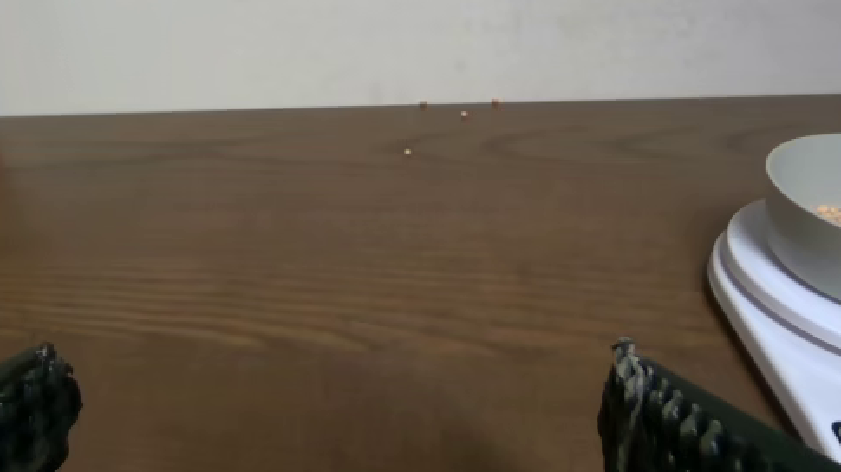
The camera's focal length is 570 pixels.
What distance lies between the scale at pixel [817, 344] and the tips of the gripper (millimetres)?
284

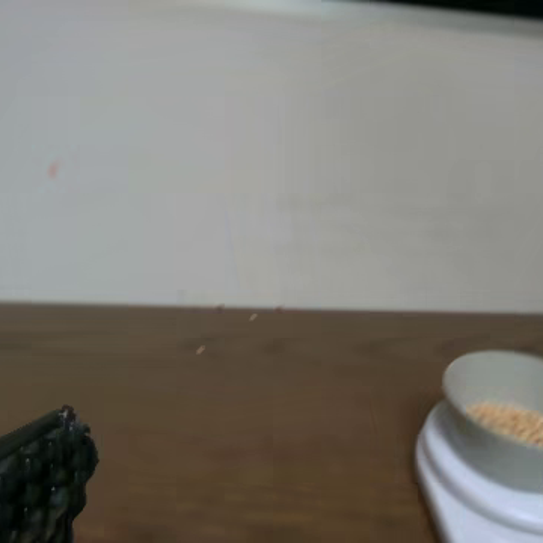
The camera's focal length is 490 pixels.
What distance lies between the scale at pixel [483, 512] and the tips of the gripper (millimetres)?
271

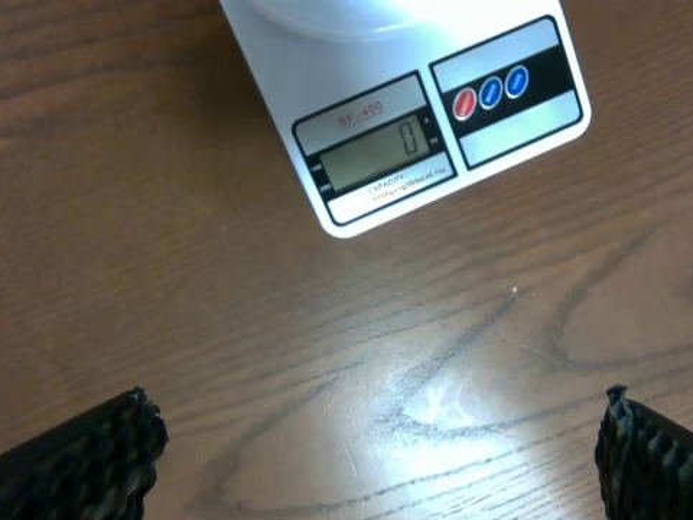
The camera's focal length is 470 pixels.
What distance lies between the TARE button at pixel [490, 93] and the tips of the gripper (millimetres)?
188

